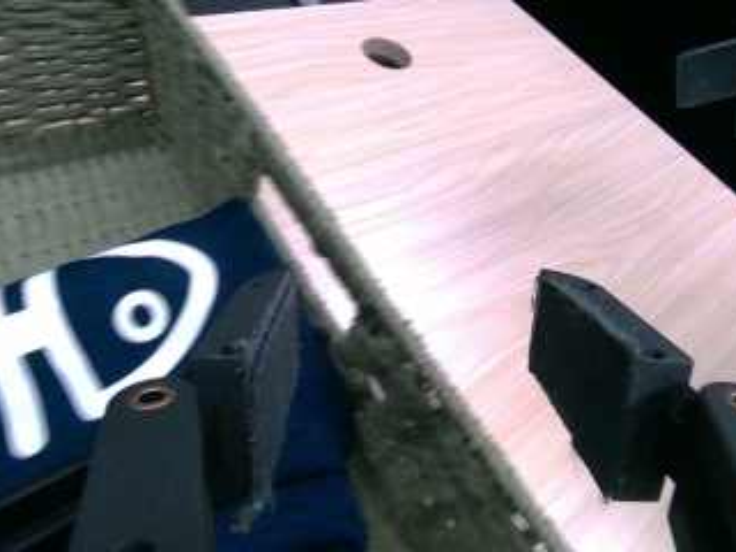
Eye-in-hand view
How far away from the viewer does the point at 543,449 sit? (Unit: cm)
approximately 28.6cm
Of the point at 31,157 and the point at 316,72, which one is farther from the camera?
the point at 316,72
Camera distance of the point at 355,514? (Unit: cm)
approximately 17.1cm
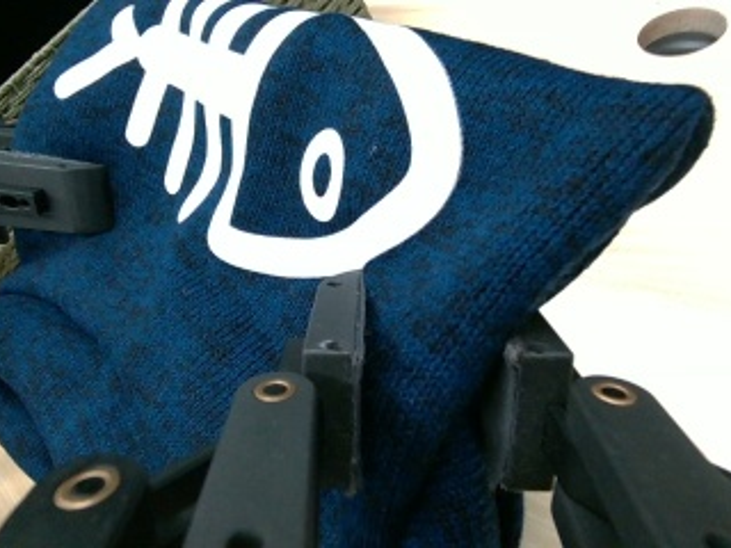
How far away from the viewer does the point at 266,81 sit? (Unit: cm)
approximately 13.1cm
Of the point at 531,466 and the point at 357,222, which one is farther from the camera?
the point at 357,222
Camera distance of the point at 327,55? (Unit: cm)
approximately 11.8cm
